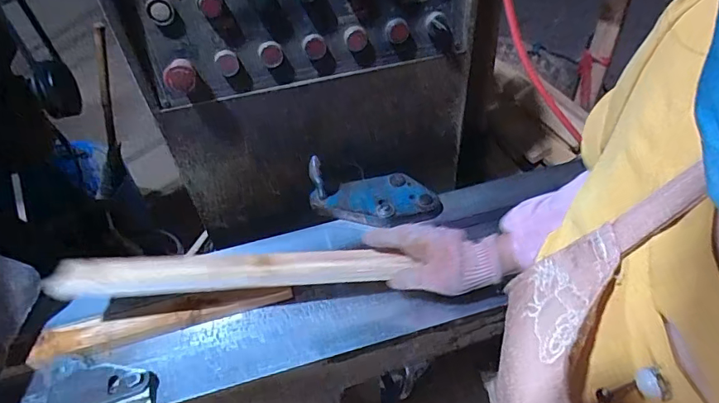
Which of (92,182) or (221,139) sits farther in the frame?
(92,182)

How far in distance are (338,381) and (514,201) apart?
364mm

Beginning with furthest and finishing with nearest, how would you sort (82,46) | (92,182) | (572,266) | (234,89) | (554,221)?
(82,46)
(92,182)
(234,89)
(554,221)
(572,266)

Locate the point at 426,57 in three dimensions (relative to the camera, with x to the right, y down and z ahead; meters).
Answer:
(0.094, -0.201, 0.642)

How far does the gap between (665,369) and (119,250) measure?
116.2 cm

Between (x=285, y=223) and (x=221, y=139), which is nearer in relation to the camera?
(x=221, y=139)

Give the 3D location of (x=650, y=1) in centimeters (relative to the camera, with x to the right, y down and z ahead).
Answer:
(67.1, -46.2, 105.5)

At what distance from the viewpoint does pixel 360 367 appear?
62.7 cm

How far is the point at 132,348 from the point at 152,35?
395 millimetres

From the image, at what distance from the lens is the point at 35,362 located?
0.602 meters

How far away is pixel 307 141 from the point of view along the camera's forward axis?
27.72 inches

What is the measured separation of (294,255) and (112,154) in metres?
1.090

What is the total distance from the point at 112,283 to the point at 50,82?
0.479m

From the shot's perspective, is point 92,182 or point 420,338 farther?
point 92,182

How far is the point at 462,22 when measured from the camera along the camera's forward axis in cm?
61.3

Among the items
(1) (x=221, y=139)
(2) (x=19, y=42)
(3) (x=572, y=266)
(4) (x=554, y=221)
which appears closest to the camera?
(3) (x=572, y=266)

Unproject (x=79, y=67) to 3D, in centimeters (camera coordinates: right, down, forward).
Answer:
(-142.5, -68.3, 235.8)

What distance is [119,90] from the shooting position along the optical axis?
1.585 meters

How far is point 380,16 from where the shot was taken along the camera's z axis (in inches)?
23.04

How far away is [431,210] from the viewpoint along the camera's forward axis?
0.682m

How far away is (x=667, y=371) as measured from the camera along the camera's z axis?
0.212m

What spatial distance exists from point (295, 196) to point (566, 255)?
54.3 cm

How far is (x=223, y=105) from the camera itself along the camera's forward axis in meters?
0.615
